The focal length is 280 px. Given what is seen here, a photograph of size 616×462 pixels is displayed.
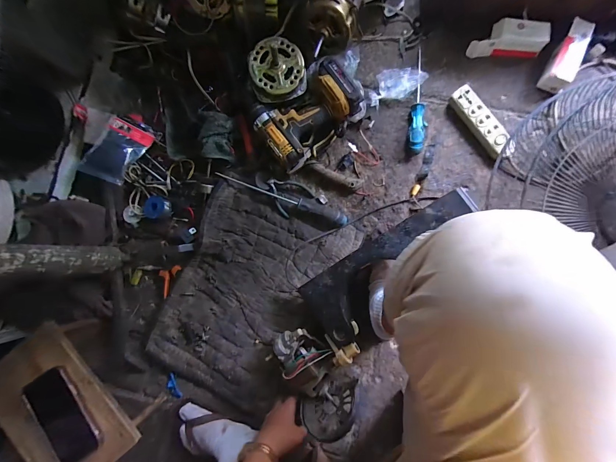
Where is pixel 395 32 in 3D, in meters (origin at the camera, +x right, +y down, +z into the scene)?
(0.205, -0.467, 0.648)

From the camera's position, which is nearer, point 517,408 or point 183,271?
point 517,408

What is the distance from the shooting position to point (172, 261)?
684 millimetres

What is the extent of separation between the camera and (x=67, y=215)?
58.3 cm

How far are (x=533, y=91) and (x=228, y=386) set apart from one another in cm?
95.2

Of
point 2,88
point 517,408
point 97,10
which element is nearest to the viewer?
point 517,408

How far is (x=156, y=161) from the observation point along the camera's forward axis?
2.219ft

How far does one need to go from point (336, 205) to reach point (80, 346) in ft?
2.041

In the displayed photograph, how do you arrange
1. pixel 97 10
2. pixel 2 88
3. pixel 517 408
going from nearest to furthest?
pixel 517 408 → pixel 2 88 → pixel 97 10

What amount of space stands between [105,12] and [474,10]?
82.4 centimetres

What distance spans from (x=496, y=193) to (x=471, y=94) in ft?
0.719

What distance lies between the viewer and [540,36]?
57.8 cm

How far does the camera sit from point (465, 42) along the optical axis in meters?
0.618

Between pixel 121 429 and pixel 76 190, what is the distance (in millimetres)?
540

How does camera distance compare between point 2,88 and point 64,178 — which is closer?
point 2,88

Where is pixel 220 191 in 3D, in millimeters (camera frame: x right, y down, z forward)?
(-201, -91, 631)

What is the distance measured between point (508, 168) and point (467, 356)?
23.59 inches

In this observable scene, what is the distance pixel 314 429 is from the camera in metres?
0.537

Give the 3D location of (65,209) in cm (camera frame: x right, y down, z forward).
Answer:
(-50.5, -4.5, 57.4)

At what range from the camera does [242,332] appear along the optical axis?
0.625m

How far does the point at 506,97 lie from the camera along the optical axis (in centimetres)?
61.3

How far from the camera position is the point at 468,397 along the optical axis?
0.168 m
